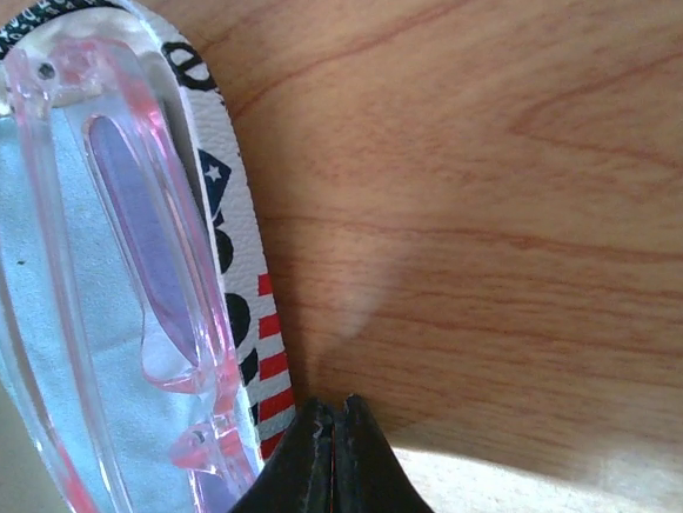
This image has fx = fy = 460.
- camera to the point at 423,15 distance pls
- 6.4 cm
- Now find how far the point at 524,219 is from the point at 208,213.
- 4.8 cm
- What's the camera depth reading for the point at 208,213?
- 7.3 cm
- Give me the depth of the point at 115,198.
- 9.8 cm
